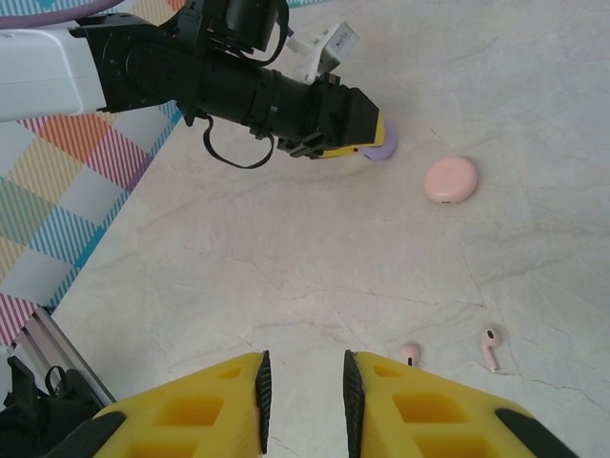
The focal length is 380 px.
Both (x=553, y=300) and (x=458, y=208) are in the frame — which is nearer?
(x=553, y=300)

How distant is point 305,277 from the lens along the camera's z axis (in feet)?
1.35

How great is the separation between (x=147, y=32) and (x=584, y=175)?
366 mm

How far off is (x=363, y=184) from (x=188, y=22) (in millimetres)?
241

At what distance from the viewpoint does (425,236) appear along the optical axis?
14.26 inches

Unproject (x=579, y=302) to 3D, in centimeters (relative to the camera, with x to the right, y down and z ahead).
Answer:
(20.8, 5.4, 27.6)

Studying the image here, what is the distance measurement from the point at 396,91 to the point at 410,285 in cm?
25.9

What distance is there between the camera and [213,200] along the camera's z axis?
56.0 cm

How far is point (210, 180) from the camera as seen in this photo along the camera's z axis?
587 mm

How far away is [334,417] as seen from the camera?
1.075ft

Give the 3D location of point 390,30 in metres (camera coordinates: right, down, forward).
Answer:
(0.128, -0.286, 0.532)

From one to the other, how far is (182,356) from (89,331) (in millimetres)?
217

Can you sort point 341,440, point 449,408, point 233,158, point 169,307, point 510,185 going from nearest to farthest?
point 449,408, point 341,440, point 510,185, point 169,307, point 233,158

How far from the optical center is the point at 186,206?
588 millimetres

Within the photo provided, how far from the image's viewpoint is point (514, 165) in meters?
0.35

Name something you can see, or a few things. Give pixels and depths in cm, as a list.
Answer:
- closed pink charging case [451, 179]: 35.4 cm

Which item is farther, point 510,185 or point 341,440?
point 510,185

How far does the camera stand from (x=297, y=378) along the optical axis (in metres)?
0.36
